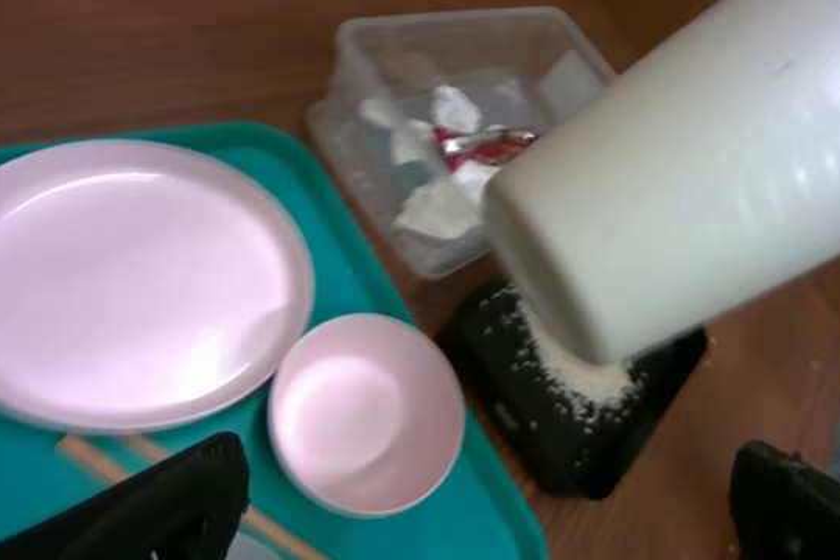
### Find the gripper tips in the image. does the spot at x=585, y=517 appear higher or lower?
lower

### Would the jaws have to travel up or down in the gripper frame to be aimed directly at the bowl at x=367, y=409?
down

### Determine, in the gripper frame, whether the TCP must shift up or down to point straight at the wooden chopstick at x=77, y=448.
down

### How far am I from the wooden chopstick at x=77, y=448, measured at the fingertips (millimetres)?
269mm

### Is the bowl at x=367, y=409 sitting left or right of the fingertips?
left

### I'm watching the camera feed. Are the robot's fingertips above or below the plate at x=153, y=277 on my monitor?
below

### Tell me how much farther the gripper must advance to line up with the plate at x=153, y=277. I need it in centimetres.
20.9cm

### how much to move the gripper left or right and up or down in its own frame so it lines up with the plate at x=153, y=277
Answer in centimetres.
left by 21.0cm; down by 6.2cm

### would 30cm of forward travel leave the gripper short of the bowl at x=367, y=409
no

